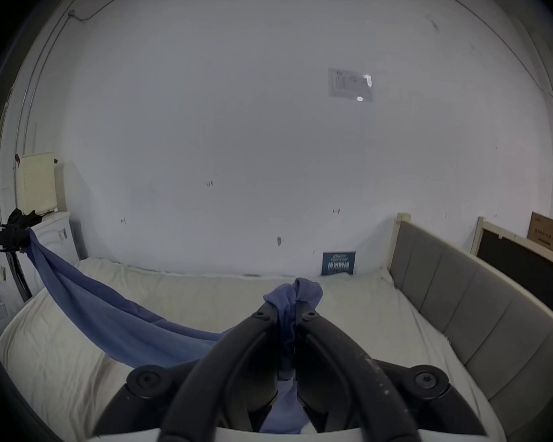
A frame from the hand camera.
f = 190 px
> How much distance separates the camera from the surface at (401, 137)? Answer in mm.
757 mm.
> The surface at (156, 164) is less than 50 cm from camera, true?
No.
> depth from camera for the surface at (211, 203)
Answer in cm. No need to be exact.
89 cm.
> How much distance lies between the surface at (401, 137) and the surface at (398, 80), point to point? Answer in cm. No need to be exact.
34 cm.
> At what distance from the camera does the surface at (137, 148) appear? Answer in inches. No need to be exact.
33 in.
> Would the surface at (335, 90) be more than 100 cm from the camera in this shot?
No.
